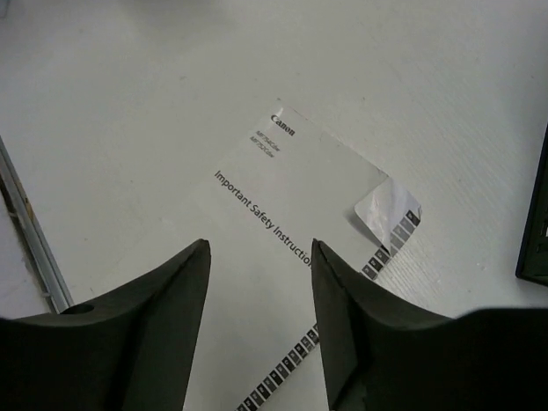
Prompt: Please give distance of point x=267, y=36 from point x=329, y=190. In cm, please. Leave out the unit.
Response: 18.7

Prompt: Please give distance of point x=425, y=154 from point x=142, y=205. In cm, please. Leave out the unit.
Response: 27.5

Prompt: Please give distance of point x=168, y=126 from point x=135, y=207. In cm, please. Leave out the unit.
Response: 8.9

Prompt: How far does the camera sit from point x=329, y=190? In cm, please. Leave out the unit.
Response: 29.8

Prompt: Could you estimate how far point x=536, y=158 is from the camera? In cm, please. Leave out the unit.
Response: 30.8

